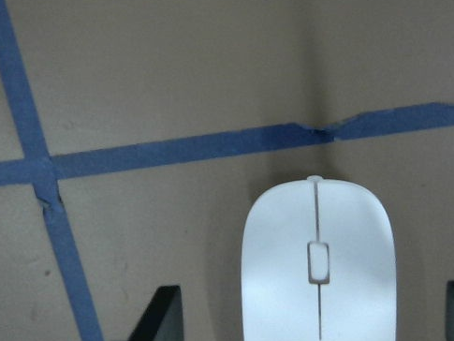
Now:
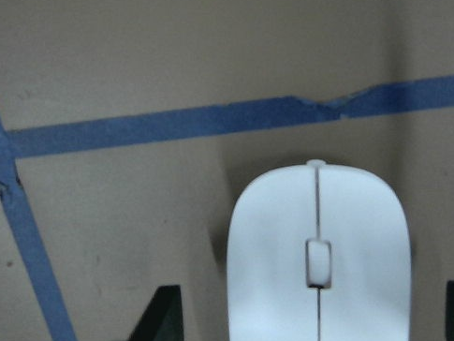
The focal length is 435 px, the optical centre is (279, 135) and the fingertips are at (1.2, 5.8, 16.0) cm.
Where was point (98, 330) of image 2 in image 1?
[123, 331]
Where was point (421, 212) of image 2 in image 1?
[404, 218]
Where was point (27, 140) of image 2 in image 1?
[69, 164]
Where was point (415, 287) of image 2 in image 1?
[401, 285]
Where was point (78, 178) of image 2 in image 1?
[111, 195]
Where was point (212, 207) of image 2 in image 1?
[227, 218]
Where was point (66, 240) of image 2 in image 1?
[99, 250]
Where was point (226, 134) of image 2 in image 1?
[238, 155]
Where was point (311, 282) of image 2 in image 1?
[312, 279]
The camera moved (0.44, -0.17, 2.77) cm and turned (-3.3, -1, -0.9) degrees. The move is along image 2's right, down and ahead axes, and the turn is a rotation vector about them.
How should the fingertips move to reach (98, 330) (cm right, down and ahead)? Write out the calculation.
In image 1: (123, 331)
Lens distortion: small
Corrected for the turn = (123, 331) rotated by (3.3, 1, 0.9) degrees = (132, 298)
Disparity in x = 132 - 98 = 34 px
Pixels from centre = 132 - 279 = -147 px
Depth = (focal length · move right - pixels from centre · move ahead) / disparity = (435 · 0.44 - (-147) · 2.77) / 34 = (191.4 - (-407.19)) / 34 = 598.59 / 34 = 17.6 cm
Right of the camera = (x - centre x) · depth / focal length = (98 - 279) · 17.6 / 435 = -7.3 cm
Down from the camera = (y - centre y) · depth / focal length = (330 - 135) · 17.6 / 435 = 7.9 cm
Offset = (right, down, depth) - fingertips = (-7.3, 7.9, 17.6) - (1.2, 5.8, 16.0) = (-8.5, 2.1, 1.6) cm
Between the fingers? no
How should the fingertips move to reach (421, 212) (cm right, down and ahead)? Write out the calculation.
In image 1: (404, 218)
Lens distortion: small
Corrected for the turn = (404, 218) rotated by (3.3, 1, 0.9) degrees = (410, 195)
Disparity in y = 195 - 212 = -17 px
Pixels from centre = 195 - 135 = 60 px
Depth = (focal length · move down - pixels from centre · move ahead) / disparity = (435 · (-0.17) - 60 · 2.77) / (-17) = (-73.95 - 166.2) / (-17) = -240.15 / (-17) = 14.1 cm
Right of the camera = (x - centre x) · depth / focal length = (421 - 279) · 14.1 / 435 = 4.6 cm
Down from the camera = (y - centre y) · depth / focal length = (212 - 135) · 14.1 / 435 = 2.5 cm
Offset = (right, down, depth) - fingertips = (4.6, 2.5, 14.1) - (1.2, 5.8, 16.0) = (3.4, -3.3, -1.9) cm
Between the fingers? no
